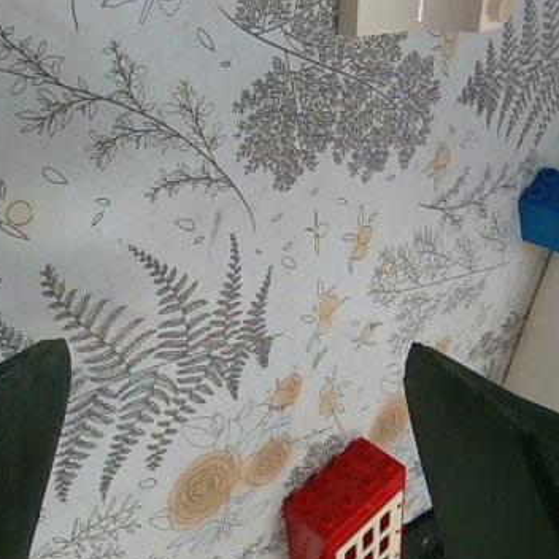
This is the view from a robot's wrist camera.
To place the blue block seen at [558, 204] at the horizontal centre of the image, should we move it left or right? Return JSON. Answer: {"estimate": "left"}
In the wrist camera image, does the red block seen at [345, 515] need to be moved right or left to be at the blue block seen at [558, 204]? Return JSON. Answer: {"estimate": "right"}
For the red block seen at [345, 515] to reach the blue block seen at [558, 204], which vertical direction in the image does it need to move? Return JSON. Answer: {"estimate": "up"}
